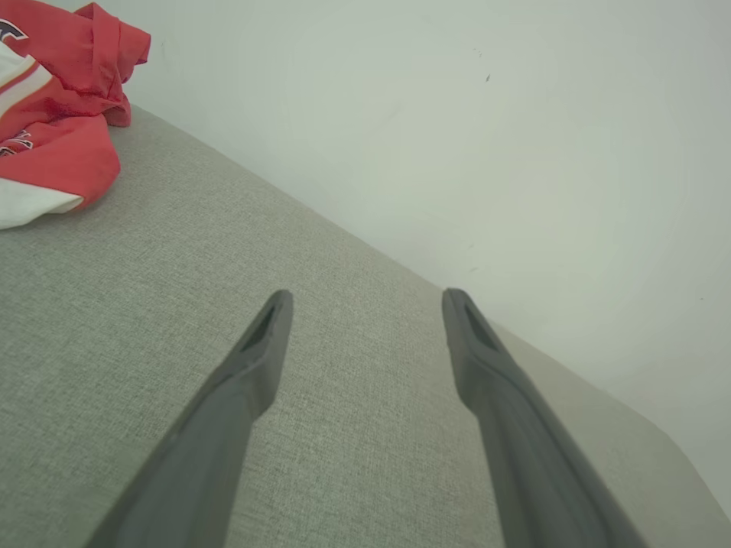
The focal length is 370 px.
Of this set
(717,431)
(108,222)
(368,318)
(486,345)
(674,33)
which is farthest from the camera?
(717,431)

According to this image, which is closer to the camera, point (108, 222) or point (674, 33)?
point (108, 222)

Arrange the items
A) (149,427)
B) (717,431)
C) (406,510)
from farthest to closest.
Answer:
1. (717,431)
2. (406,510)
3. (149,427)

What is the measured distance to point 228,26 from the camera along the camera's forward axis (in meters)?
0.519

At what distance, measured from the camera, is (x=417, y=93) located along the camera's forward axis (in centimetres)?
54.5

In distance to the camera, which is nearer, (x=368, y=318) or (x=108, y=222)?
(x=108, y=222)

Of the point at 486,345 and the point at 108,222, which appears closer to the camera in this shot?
the point at 486,345

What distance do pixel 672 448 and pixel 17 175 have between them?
2.789 ft

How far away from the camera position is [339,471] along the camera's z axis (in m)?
0.209

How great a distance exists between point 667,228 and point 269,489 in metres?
0.731

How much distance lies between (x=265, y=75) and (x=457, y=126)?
0.960 ft

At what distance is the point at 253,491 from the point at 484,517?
16.2 cm

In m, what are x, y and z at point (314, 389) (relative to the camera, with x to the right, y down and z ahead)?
(-0.034, 0.077, 0.241)

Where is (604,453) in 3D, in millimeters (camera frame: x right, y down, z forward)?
(269, 202, 399)

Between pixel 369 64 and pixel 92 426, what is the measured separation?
0.538m

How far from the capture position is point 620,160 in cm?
57.0

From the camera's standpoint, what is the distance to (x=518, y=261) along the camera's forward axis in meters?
0.655

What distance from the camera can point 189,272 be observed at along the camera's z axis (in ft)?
0.848

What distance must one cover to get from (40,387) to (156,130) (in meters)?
0.339

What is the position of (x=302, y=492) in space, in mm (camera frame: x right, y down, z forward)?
(-34, 117, 190)

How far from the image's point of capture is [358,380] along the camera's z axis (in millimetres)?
268

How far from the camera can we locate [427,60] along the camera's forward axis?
525 millimetres

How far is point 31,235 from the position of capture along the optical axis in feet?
0.700
